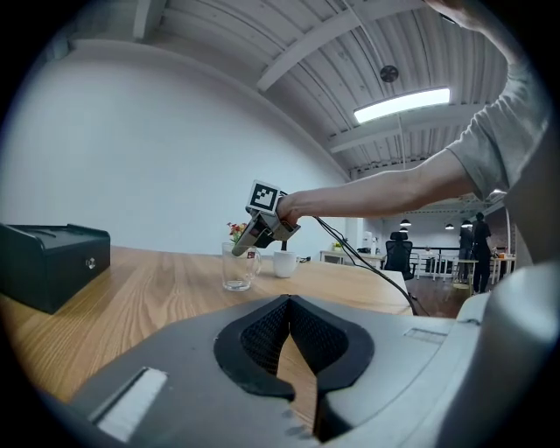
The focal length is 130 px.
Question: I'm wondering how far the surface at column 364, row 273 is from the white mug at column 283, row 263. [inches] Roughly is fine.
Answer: Roughly 15 inches.

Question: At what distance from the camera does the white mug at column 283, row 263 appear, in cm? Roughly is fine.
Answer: Roughly 40 centimetres.

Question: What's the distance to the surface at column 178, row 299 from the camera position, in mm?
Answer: Roughly 170 millimetres.

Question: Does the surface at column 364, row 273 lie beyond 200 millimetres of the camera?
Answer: Yes.

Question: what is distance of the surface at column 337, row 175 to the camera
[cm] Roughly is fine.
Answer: Roughly 273 centimetres.

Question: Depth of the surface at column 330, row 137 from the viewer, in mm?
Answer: Roughly 2318 millimetres.

